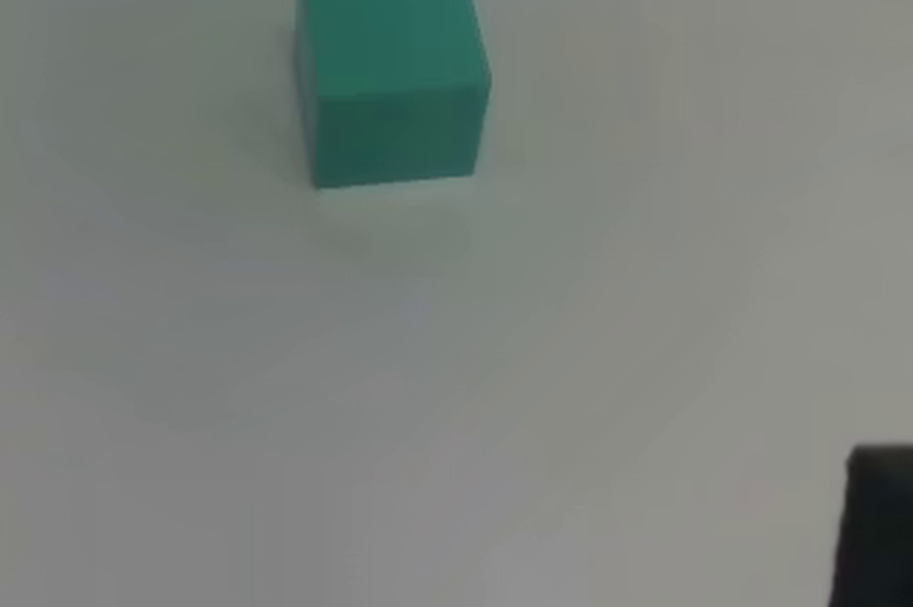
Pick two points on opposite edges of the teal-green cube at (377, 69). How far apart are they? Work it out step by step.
Physical size ≈ 4.5 cm
Edges: (297, 77), (488, 60)
Apparent size = √((488 - 297)² + (77 - 60)²) = 192 px
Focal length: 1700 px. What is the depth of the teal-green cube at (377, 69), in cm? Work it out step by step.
Distance from the camera = focal length × physical size / apparent size = 1700 × 4.5 / 192 = 39.8 cm
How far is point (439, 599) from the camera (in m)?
0.365
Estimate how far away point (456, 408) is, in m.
0.390
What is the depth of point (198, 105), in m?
0.439
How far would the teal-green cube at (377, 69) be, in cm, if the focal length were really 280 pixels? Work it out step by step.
Distance from the camera = focal length × physical size / apparent size = 280 × 4.5 / 192 = 6.6 cm
